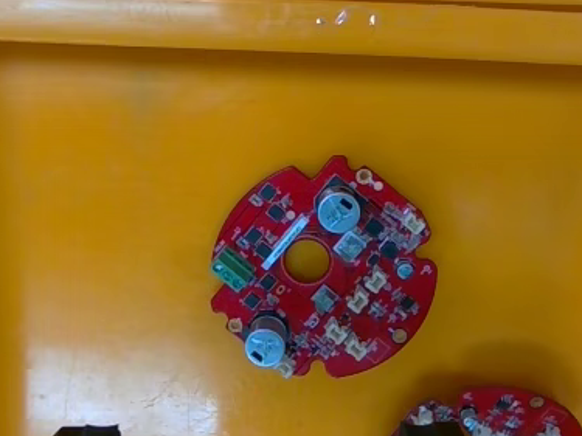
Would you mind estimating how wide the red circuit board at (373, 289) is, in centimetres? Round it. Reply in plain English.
Maybe 9 centimetres.
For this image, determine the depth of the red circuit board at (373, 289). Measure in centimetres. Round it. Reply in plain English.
Approximately 25 centimetres.
